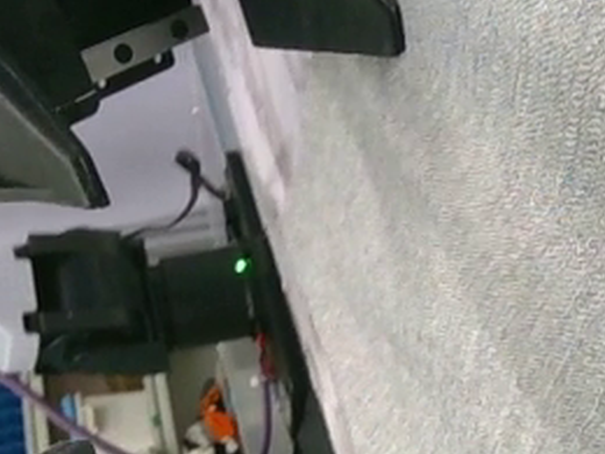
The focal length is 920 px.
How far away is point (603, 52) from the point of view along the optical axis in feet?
0.443

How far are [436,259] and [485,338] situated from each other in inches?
1.32

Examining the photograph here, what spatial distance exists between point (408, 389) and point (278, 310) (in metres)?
0.282

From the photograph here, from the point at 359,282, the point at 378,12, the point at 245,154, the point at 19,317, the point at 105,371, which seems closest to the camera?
the point at 378,12

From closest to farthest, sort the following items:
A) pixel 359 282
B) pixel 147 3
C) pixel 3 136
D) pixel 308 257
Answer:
pixel 3 136 < pixel 147 3 < pixel 359 282 < pixel 308 257

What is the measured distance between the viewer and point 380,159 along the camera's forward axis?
27.3 cm

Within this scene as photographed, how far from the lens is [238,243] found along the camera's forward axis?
0.599 meters

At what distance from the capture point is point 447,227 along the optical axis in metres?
0.219

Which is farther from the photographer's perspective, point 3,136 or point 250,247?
point 250,247

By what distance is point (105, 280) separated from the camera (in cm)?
55.8

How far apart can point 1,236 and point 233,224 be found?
0.156m

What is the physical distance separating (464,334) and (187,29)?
135 millimetres

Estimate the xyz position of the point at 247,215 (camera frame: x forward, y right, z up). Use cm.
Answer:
(61.0, -3.5, 0.6)

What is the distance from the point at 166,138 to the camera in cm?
88.1

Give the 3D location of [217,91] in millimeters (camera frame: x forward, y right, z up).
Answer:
(681, -59, 95)

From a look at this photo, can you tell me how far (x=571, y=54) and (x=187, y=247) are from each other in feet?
1.649

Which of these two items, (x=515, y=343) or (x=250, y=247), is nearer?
(x=515, y=343)

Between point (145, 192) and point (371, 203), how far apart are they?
0.648 meters

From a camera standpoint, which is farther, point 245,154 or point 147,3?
point 245,154

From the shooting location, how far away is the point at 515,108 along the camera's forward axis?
170 millimetres

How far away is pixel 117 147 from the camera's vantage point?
87.3 cm

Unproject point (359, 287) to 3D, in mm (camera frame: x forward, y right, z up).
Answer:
(329, 21, -22)

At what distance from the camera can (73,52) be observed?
26.9 centimetres
